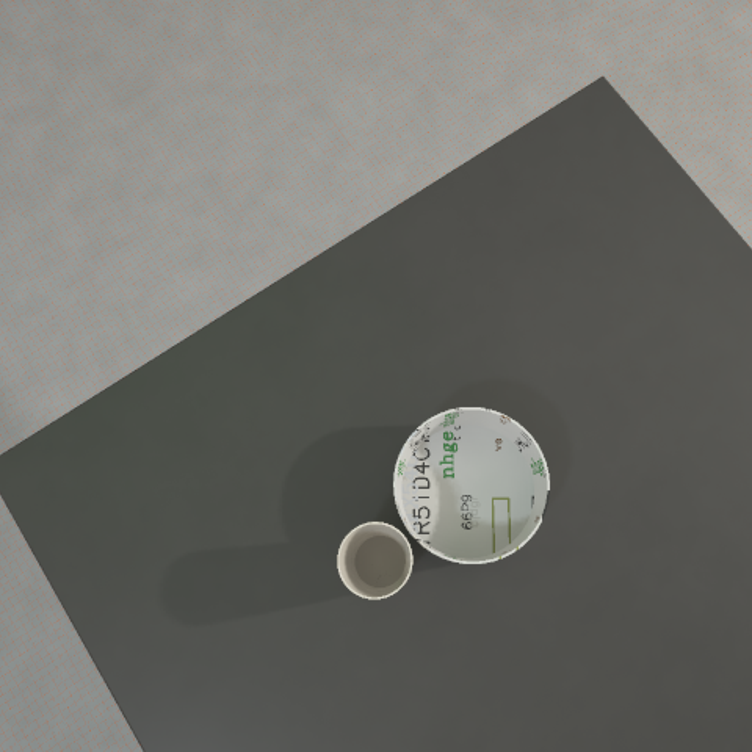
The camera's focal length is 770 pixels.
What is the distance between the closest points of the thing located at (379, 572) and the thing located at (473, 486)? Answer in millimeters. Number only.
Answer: 6
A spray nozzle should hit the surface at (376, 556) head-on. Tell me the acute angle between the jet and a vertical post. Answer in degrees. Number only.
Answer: 0
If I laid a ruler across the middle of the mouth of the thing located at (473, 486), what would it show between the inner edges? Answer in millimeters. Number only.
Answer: 105
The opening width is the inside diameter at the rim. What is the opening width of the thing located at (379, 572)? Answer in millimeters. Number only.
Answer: 46
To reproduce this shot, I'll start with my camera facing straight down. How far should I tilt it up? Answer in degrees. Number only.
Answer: 15
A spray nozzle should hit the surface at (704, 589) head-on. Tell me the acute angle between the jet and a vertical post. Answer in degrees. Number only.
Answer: 0
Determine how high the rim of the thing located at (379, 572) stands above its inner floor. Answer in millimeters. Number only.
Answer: 65
